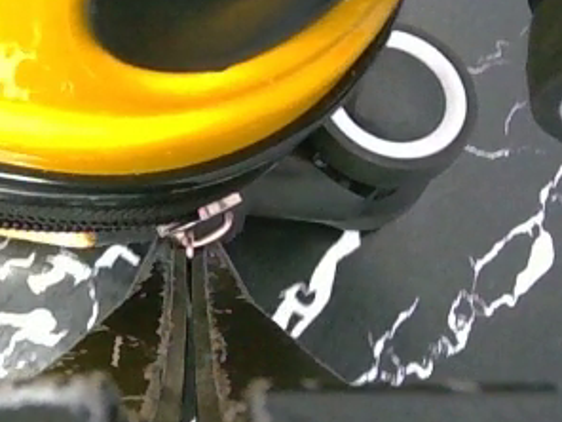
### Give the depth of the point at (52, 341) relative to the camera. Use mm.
237 millimetres.

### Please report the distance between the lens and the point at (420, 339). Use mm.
265 millimetres.

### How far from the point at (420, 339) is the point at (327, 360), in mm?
34 millimetres.

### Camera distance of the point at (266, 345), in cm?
9.2 centimetres.

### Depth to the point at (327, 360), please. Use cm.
25.6 centimetres.

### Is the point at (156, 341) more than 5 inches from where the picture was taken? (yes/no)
No.

